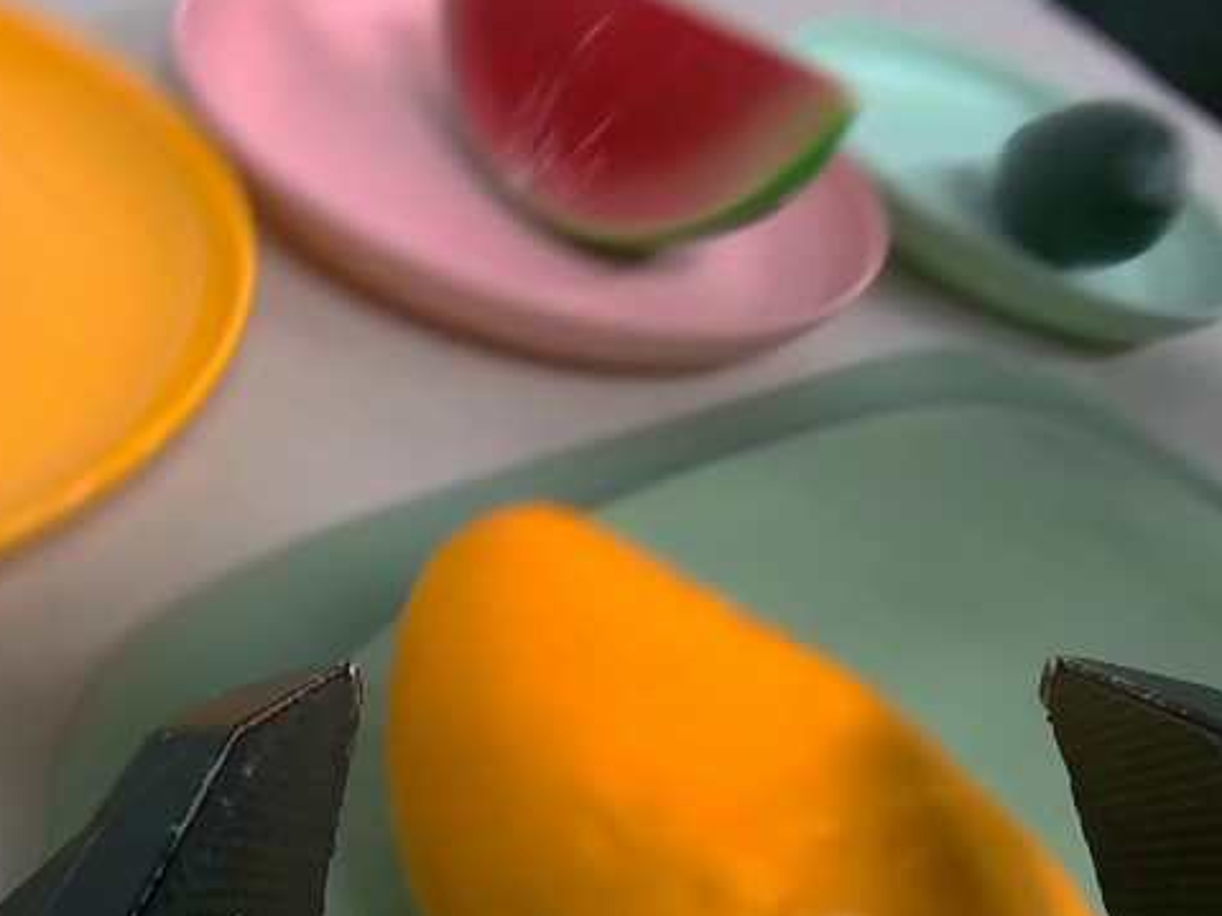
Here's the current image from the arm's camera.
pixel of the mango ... (746,881)
